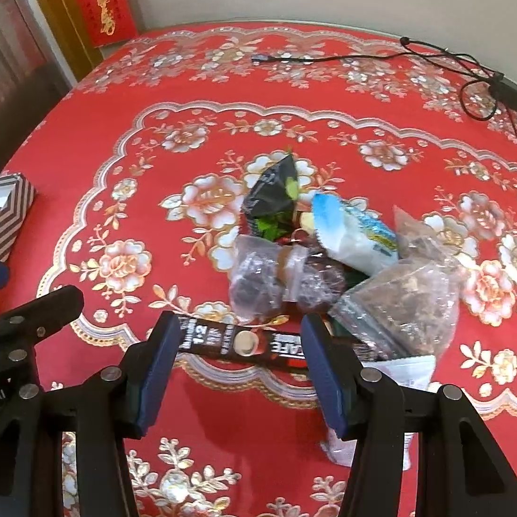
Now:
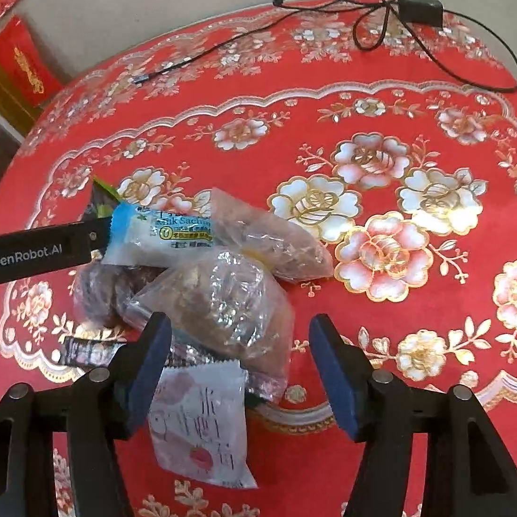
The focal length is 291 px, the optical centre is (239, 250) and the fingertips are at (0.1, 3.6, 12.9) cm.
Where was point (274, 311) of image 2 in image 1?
[455, 322]
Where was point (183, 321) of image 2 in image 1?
[392, 320]
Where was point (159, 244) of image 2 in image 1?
[366, 242]
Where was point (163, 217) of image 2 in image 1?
[364, 217]
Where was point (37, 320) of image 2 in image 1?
[122, 286]
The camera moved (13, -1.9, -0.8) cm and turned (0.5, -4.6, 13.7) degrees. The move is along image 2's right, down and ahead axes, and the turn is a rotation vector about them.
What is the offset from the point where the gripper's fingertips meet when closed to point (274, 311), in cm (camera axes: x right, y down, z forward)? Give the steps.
Match in image 1: (455, 322)
Lens distortion: too large to triangulate
Depth: about 13.1 cm
Right of the camera = (x - centre x) * depth / focal length = (274 - 239) * 13.1 / 291 = 1.6 cm
Down from the camera = (y - centre y) * depth / focal length = (311 - 250) * 13.1 / 291 = 2.7 cm
Offset = (right, down, depth) - fingertips = (1.6, 2.7, 13.1) - (0.1, 3.6, 12.9) = (1.5, -0.9, 0.2) cm
If I closed now, would that point be between the fingertips? yes
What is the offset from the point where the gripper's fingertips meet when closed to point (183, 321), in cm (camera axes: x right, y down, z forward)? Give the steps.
Match in image 1: (392, 320)
Lens distortion: too large to triangulate
Depth: about 13.9 cm
Right of the camera: about -2.8 cm
Down from the camera: about 3.5 cm
Offset = (right, down, depth) - fingertips = (-2.8, 3.5, 13.9) - (0.1, 3.6, 12.9) = (-2.9, -0.1, 1.0) cm
If I closed now, would that point be between the fingertips? maybe
